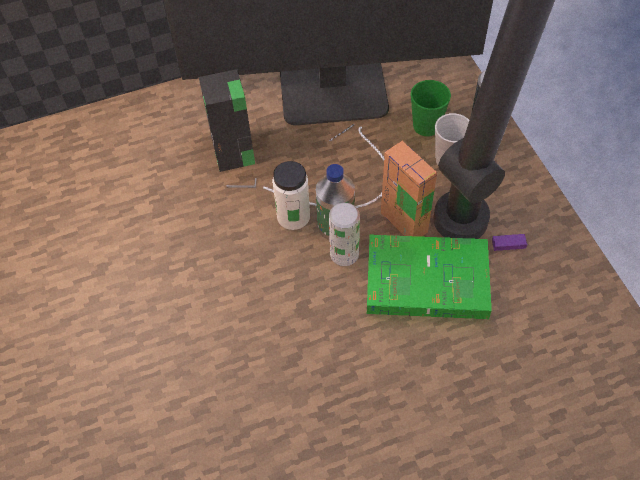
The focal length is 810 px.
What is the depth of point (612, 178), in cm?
236.6
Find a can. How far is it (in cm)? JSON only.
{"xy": [344, 234], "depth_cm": 138.9}
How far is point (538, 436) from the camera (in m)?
1.302
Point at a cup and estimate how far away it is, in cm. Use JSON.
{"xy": [428, 99], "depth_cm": 163.5}
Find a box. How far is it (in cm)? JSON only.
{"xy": [228, 119], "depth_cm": 148.9}
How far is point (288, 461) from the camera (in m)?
1.290
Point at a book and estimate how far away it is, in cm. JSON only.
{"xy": [429, 277], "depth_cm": 142.9}
